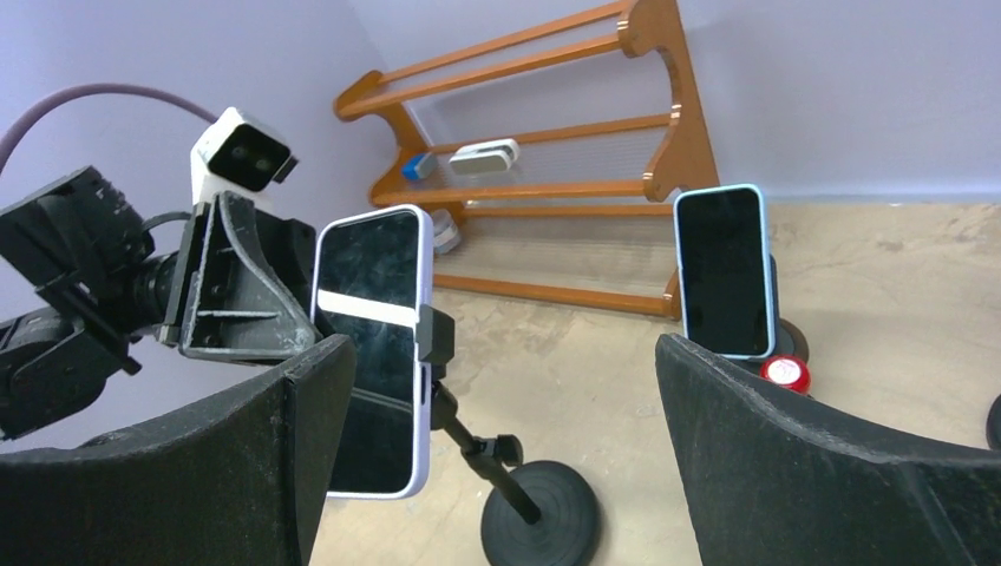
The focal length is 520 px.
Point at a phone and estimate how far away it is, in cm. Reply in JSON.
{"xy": [373, 248], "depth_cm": 28.7}
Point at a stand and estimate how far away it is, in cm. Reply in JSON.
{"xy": [540, 524], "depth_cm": 46.1}
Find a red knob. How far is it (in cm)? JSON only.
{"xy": [783, 368], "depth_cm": 40.1}
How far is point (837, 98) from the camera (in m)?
0.538
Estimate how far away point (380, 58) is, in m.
0.844
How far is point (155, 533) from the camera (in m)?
0.066
